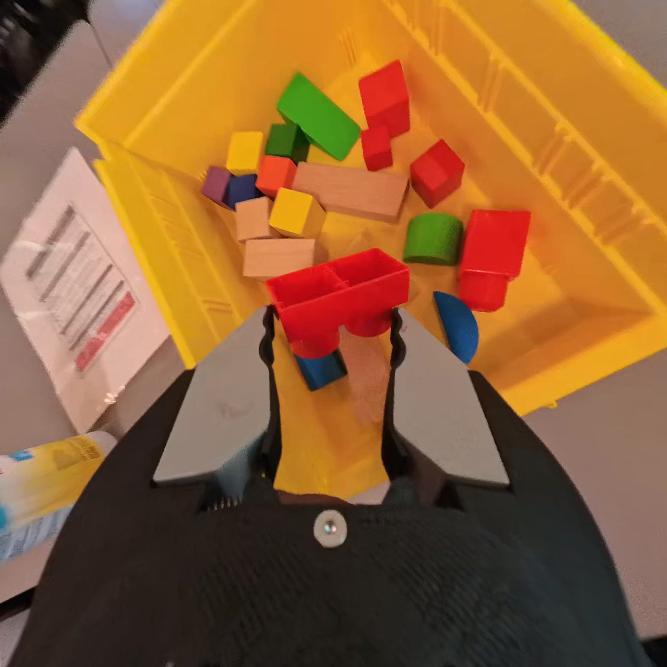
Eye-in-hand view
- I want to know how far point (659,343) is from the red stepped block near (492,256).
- 8.3 centimetres.
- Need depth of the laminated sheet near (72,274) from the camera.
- 34.0 centimetres.
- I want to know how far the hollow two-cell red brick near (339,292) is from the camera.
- 12.1 centimetres.
